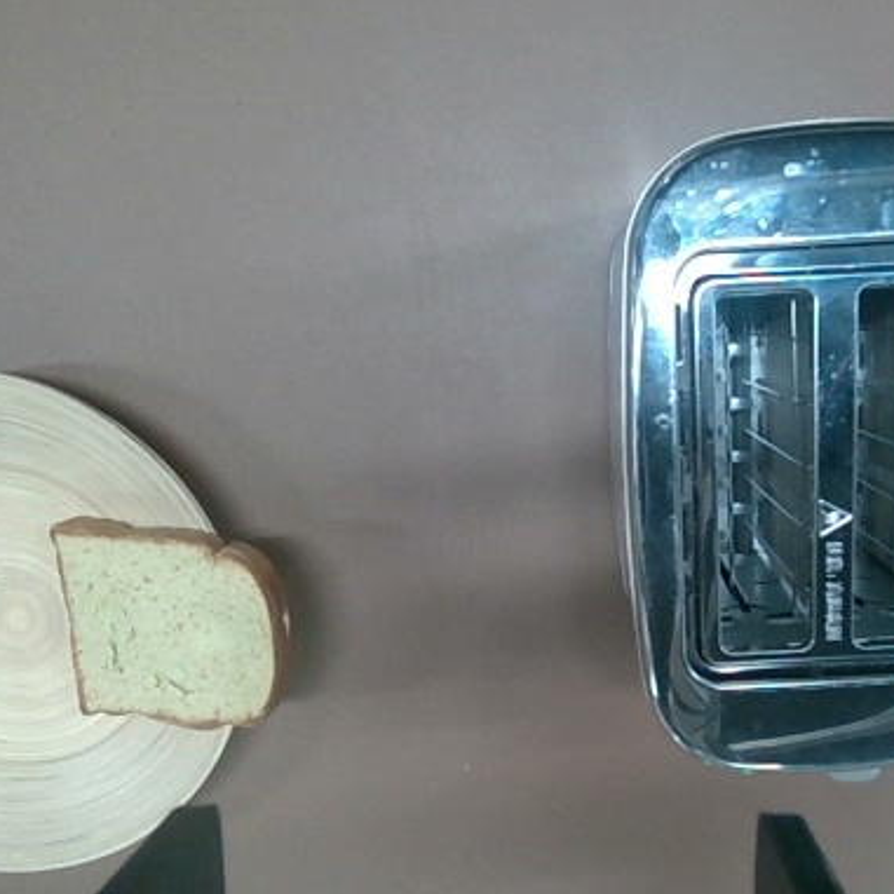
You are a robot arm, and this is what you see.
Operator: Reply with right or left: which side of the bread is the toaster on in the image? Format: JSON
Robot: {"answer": "right"}
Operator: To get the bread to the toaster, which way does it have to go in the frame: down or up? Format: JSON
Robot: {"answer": "up"}
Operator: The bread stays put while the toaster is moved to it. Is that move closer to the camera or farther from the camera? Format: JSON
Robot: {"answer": "farther"}
